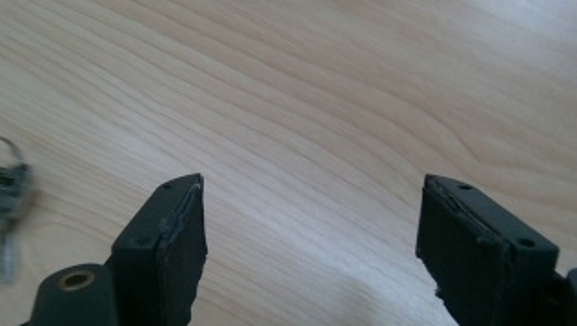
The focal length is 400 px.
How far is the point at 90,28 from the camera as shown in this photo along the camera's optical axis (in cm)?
20.9

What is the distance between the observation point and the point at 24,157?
0.173 m

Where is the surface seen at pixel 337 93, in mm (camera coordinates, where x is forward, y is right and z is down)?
(187, 23, -32)

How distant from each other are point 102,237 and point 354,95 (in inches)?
4.94

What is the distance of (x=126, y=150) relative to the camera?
0.572 ft

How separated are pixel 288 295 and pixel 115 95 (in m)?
0.124

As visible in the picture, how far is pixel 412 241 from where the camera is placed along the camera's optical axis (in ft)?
0.507

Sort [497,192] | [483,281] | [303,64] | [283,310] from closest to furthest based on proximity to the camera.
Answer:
1. [483,281]
2. [283,310]
3. [497,192]
4. [303,64]

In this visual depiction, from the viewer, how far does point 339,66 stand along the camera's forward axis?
0.195 meters

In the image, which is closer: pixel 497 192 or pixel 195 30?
pixel 497 192

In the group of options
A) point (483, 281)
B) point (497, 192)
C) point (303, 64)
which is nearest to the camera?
point (483, 281)

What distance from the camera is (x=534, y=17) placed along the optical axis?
8.20 inches

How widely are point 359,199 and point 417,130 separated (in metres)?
0.043

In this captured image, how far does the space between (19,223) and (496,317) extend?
173mm

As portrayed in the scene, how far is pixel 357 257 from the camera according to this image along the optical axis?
0.152 metres

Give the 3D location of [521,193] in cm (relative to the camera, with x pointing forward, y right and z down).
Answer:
(16.3, 9.5, 1.3)

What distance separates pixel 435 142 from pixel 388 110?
26 millimetres

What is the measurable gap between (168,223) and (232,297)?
81 millimetres

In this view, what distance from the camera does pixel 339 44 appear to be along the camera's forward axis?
0.201m

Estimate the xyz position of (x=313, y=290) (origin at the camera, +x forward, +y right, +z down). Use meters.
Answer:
(0.146, 0.009, 0.048)

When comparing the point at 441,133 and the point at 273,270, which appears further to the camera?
the point at 441,133

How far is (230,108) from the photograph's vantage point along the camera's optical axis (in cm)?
18.4

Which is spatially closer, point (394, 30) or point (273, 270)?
point (273, 270)
